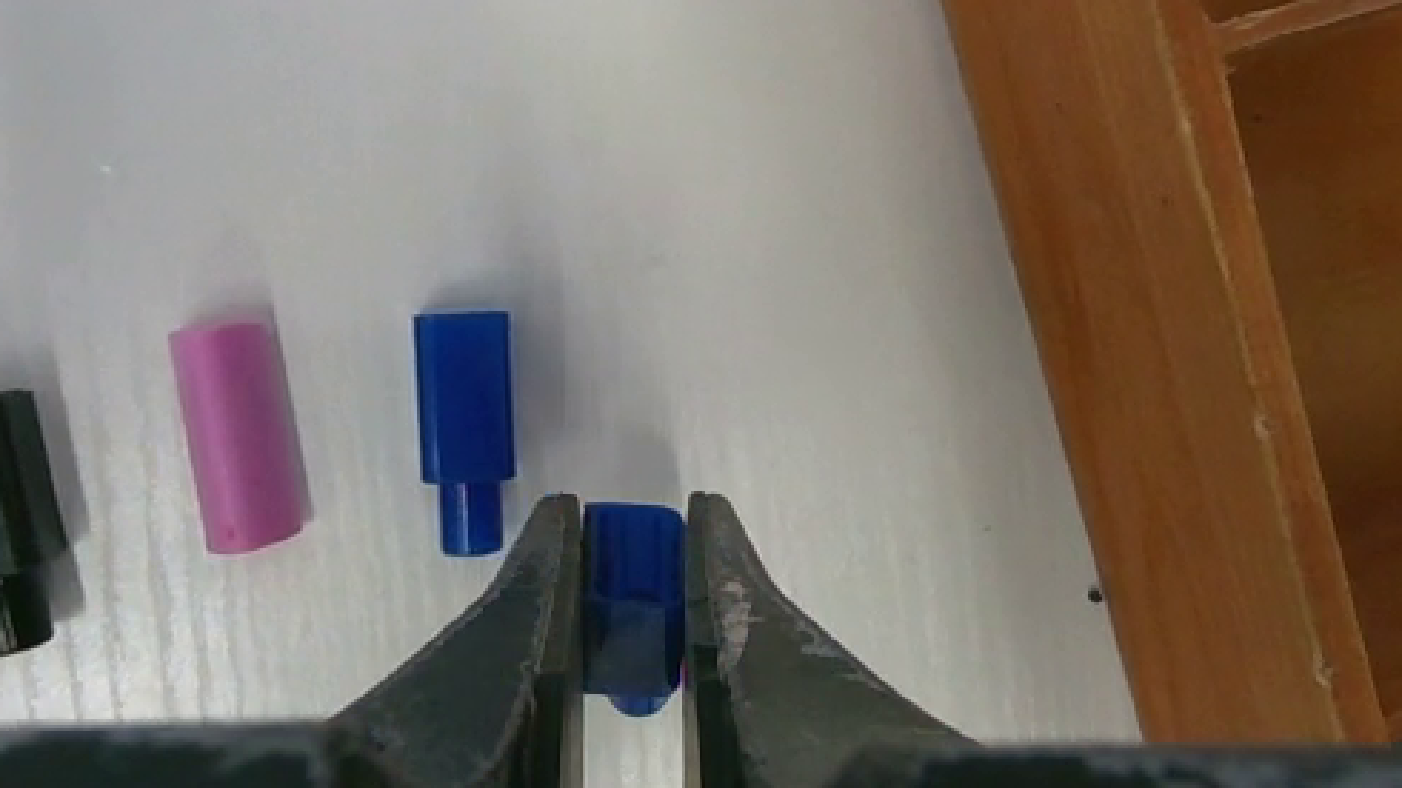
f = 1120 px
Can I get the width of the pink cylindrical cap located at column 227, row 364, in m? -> Approx. 0.013 m.
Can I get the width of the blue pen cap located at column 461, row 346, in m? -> Approx. 0.012 m.
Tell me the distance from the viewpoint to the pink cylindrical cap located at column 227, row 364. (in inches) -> Approx. 5.8 in.
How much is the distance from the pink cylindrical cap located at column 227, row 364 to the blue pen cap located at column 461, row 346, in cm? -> Approx. 3.1 cm.
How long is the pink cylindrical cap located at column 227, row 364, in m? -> Approx. 0.030 m.
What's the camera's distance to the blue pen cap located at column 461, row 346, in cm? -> Approx. 14.9 cm.
